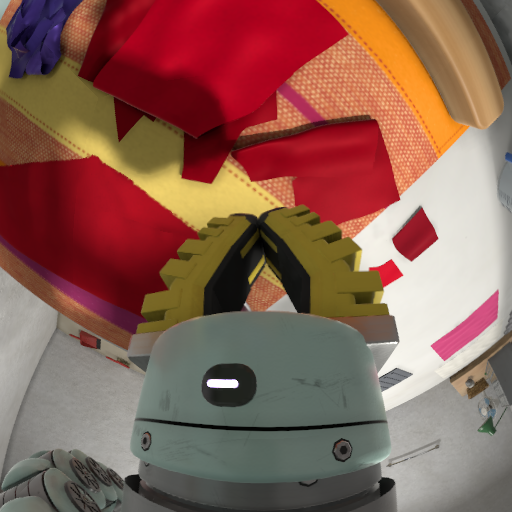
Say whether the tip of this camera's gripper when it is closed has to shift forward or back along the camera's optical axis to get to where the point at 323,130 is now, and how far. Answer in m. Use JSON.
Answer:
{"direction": "forward", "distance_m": 0.043}

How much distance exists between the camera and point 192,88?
13.9 cm

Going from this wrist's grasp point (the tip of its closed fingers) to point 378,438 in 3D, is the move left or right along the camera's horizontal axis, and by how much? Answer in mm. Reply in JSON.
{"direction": "right", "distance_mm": 20}

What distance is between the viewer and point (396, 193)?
0.659ft

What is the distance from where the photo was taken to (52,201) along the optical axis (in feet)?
0.62

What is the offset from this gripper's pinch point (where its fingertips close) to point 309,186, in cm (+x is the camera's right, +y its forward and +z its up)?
(4.5, 8.1, 5.7)

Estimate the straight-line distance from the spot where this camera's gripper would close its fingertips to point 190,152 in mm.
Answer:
115

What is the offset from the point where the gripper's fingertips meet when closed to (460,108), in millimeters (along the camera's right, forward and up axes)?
(184, 5, 130)

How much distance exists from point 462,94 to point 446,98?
2.7cm

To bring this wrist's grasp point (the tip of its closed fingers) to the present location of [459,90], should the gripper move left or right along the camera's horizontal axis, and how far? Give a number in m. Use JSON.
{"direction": "right", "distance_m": 0.169}

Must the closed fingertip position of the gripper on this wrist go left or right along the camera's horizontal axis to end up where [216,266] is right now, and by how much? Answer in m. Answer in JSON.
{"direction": "left", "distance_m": 0.019}

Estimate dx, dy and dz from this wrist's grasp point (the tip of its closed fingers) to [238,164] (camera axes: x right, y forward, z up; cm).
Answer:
(-1.8, 6.9, 7.3)

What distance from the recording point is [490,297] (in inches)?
13.26

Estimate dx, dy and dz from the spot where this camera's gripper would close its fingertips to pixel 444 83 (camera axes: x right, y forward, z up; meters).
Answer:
(0.164, -0.001, 0.148)

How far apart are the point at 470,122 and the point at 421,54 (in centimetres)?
7.6

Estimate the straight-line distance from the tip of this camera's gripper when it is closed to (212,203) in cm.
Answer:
10.8

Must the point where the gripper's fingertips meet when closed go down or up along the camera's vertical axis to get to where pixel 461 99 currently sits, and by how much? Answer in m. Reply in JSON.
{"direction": "up", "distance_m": 0.132}

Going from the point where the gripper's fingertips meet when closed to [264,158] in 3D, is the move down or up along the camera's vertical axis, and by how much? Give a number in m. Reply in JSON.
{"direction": "up", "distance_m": 0.074}

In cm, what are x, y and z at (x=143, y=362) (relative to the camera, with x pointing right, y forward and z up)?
(-3.5, 6.1, -3.3)

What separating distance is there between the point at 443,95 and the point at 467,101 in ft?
0.10
